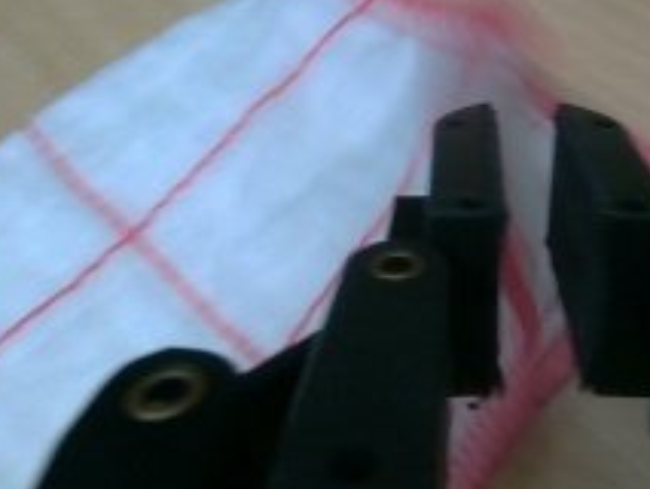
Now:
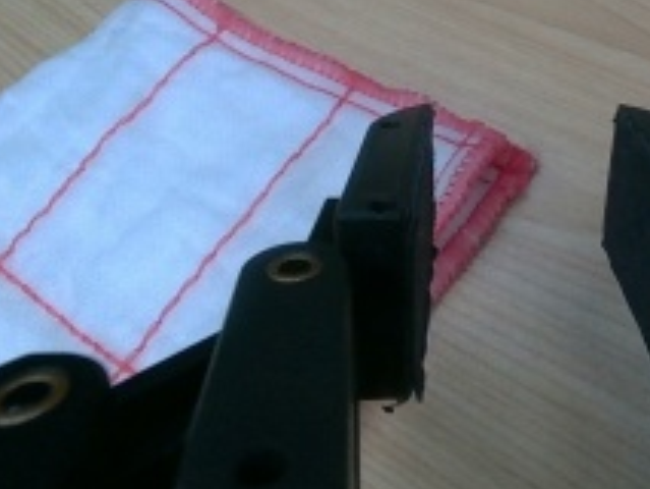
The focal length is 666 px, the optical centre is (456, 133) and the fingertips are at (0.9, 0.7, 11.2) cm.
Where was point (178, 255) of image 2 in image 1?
[323, 248]
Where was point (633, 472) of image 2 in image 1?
out of view
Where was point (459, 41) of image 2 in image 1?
[627, 46]
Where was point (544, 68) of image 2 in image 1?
out of view
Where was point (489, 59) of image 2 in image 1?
out of view
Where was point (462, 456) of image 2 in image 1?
out of view
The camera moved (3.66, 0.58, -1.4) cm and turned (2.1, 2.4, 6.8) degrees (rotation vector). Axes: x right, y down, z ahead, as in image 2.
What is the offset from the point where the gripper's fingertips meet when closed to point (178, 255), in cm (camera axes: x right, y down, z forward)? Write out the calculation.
Match in image 1: (323, 248)
Lens distortion: small
With the camera's turn undone = (323, 248) rotated by (-2.1, -2.4, -6.8) degrees = (309, 291)
Parallax in x = 309 − 178 = 131 px
Pixels from centre = 309 − 456 = -147 px
Depth = (focal length × move right − pixels from centre × move ahead) ÷ parallax = (666 × 3.66 − (-147) × (-1.4)) ÷ 131 = (2437.56 − 205.8) ÷ 131 = 2231.76 ÷ 131 = 17.0 cm
Right of the camera = (x − centre x) × depth ÷ focal length = (178 − 456) × 17.0 ÷ 666 = -7.1 cm
Down from the camera = (y − centre y) × depth ÷ focal length = (255 − 133) × 17.0 ÷ 666 = 3.1 cm
Offset = (right, down, depth) − fingertips = (-7.1, 3.1, 17.0) − (0.9, 0.7, 11.2) = (-8.0, 2.4, 5.8) cm
Between the fingers? no
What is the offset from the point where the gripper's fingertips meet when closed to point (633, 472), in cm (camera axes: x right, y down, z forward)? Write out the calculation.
Match in image 1: out of view, so can't triangulate
Depth by eye ≈ 13.5 cm
Right of the camera = (x − centre x) × depth ÷ focal length = (633 − 456) × 13.5 ÷ 666 = 3.6 cm
Down from the camera = (y − centre y) × depth ÷ focal length = (472 − 133) × 13.5 ÷ 666 = 6.9 cm
Offset = (right, down, depth) − fingertips = (3.6, 6.9, 13.5) − (0.9, 0.7, 11.2) = (2.7, 6.2, 2.3) cm
Between the fingers? no
